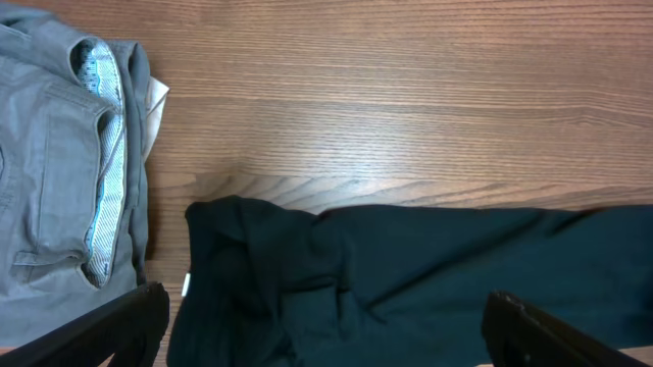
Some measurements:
What is the depth gap between the gripper fingertips and the dark garment at [348, 286], along the approach direction only? Give it in cm. Reply in plain English.

Along the tool axis, the dark garment at [348, 286] sits beyond the tool tip by 21.6 centimetres.

Does the dark garment at [348, 286] sit on the left-hand side of the gripper in this picture?

no

